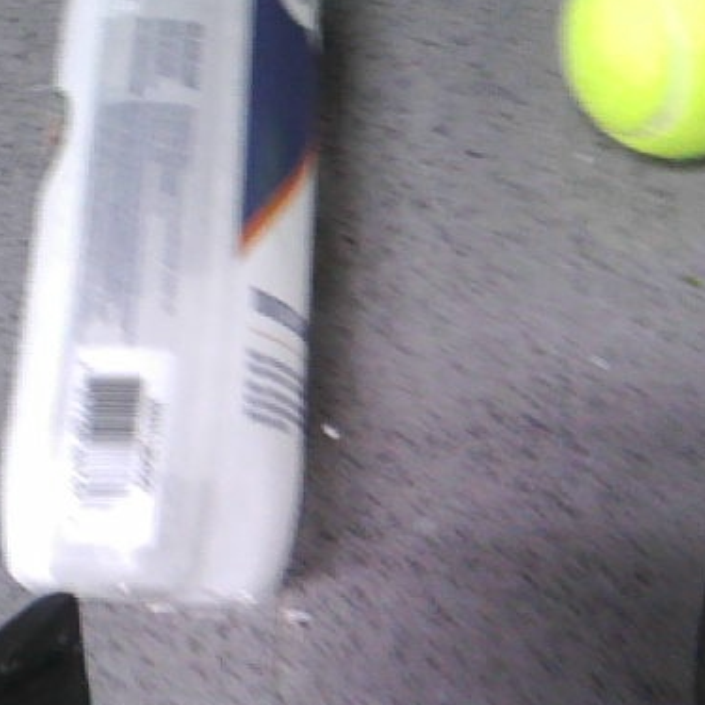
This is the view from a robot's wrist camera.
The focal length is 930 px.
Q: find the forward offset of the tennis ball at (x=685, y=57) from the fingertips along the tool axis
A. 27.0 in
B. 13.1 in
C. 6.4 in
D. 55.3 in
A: C.
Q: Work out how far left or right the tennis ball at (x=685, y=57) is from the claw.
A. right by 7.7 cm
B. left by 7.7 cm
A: A.
